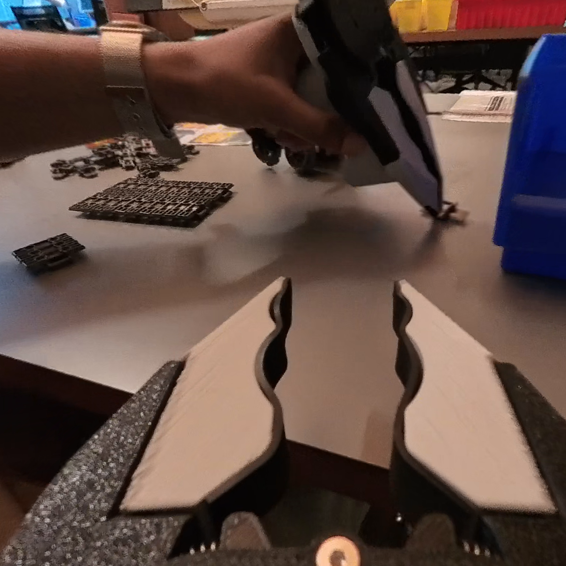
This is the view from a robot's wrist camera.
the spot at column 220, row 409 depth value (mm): 81
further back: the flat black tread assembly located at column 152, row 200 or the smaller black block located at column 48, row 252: flat black tread assembly
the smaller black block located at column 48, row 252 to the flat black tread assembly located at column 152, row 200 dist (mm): 96
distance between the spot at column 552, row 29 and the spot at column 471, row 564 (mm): 1869
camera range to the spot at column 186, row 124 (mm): 659
